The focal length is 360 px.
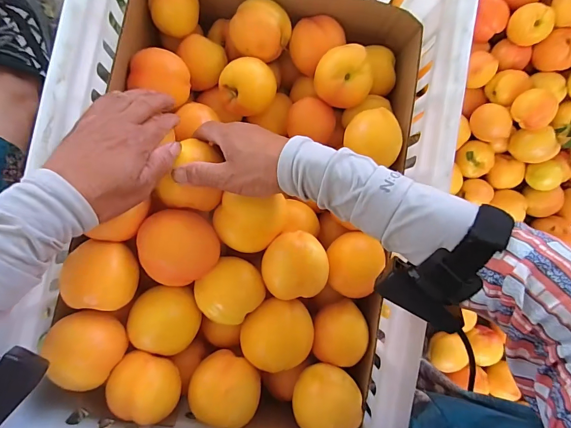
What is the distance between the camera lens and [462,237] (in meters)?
0.234

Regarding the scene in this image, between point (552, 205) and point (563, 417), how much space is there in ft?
1.802

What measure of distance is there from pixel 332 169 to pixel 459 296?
0.410 feet

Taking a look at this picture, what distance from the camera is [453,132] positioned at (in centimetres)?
32.6

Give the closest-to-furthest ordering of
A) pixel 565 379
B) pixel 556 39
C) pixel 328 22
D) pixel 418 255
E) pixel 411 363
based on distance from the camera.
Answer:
pixel 565 379 < pixel 418 255 < pixel 411 363 < pixel 328 22 < pixel 556 39

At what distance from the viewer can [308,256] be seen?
0.335 m

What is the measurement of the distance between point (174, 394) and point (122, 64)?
33.7 centimetres

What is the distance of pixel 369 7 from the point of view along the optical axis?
0.414 m

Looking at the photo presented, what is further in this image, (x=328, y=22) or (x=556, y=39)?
(x=556, y=39)

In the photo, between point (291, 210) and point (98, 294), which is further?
point (291, 210)

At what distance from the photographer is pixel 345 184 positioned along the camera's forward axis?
0.856 ft

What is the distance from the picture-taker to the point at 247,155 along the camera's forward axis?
0.289 m

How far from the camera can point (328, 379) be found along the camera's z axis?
1.147ft

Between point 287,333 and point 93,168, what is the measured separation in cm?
22.4

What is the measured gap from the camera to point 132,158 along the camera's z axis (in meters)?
0.282

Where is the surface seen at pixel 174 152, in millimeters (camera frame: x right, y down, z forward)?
(-100, -55, 318)

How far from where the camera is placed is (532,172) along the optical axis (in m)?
0.592

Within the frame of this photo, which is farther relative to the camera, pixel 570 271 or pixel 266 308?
pixel 266 308

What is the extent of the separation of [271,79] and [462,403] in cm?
37.2

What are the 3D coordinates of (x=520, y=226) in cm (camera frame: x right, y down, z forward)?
(15.4, 0.8, 23.6)

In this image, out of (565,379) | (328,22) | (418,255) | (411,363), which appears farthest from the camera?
(328,22)

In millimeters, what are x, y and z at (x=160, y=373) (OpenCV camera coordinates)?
(-118, 150, 334)

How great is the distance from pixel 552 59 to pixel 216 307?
2.024ft
